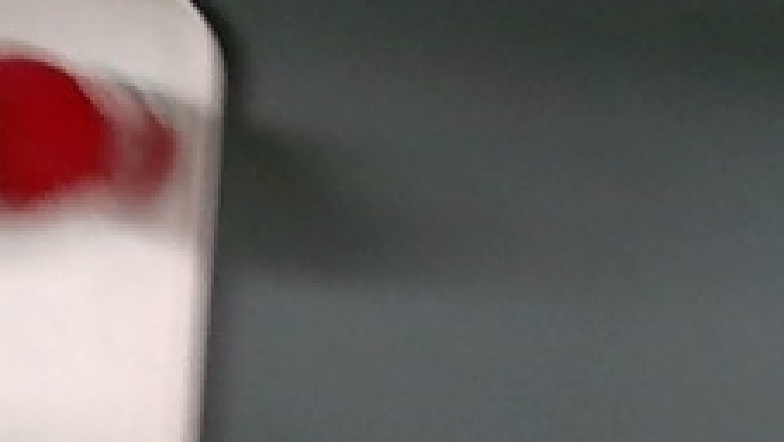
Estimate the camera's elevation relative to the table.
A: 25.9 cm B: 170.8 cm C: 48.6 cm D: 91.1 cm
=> C
